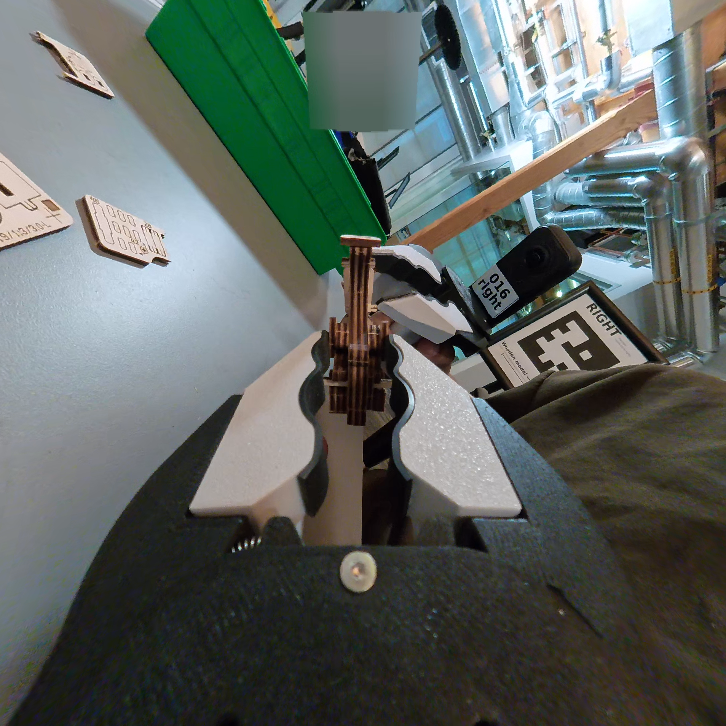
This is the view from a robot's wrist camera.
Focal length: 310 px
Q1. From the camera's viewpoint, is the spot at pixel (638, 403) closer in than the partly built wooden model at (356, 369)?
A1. No

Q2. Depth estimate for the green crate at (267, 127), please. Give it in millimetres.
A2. Maybe 312mm.

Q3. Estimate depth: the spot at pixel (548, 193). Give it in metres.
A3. Maybe 3.424m.

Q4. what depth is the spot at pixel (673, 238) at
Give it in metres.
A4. 2.166m from the camera.

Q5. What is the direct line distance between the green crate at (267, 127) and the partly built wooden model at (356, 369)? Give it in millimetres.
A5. About 311mm, straight-line.

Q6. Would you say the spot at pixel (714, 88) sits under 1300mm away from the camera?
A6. No

